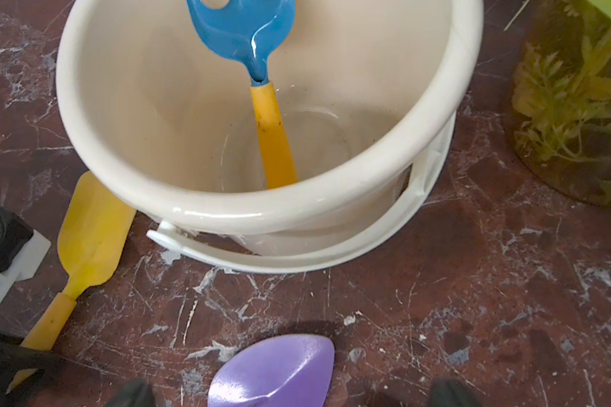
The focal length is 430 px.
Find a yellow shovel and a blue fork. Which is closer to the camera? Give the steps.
Yellow shovel: pixel (94, 231), depth ≈ 36.6 cm
Blue fork: pixel (241, 31), depth ≈ 28.9 cm
Compare the depths: 28.9 < 36.6
Answer: blue fork
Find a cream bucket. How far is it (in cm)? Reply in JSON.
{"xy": [372, 67], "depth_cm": 34.5}
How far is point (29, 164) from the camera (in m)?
0.436
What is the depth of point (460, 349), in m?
0.298
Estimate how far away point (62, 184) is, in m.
0.418
